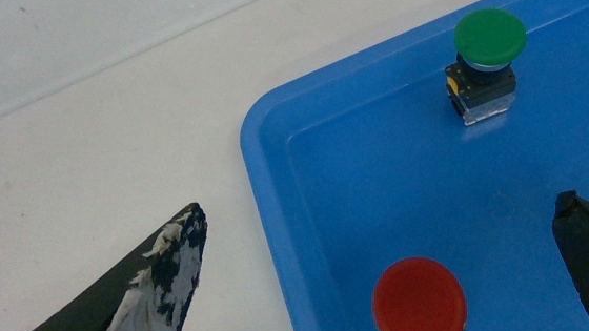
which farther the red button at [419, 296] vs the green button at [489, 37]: The green button.
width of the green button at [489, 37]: 3.7cm.
